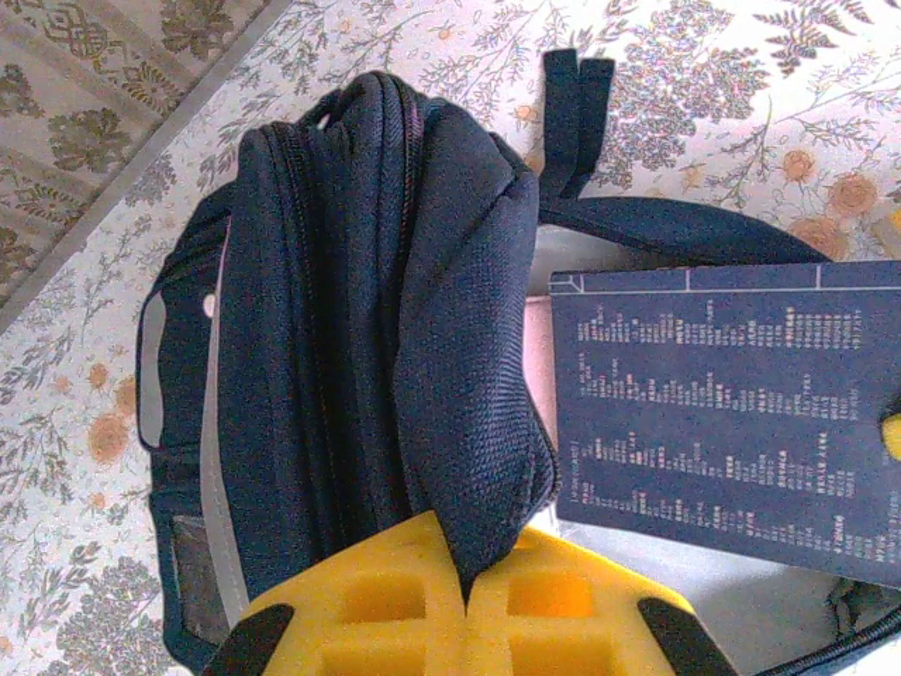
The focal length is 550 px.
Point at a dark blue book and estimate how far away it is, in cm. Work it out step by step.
Location: (727, 395)
Endpoints: (725, 268), (725, 549)
Size in the image = 549 - 268 = 281 px
True size ≈ 12.8 cm
Depth = focal length * true size / size in the image = 550 * 12.8 / 281 = 25.1 cm
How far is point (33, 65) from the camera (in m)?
0.409
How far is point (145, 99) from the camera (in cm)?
48.6
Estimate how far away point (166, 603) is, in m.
0.422
